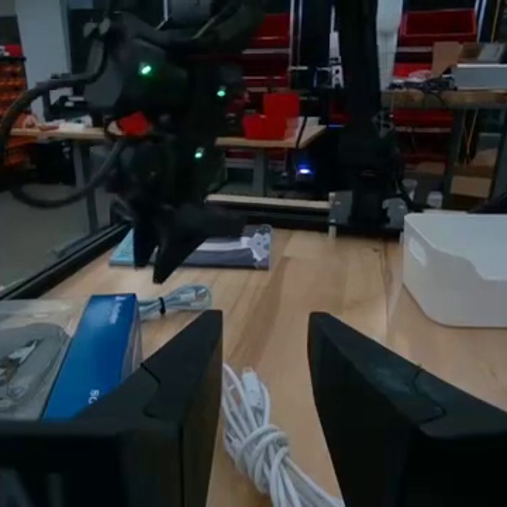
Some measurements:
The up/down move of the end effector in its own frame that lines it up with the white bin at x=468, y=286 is 12.3 centimeters down.
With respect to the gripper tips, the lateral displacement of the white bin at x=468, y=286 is 22.1 centimeters right.
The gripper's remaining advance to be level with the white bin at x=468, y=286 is 31.3 centimeters.
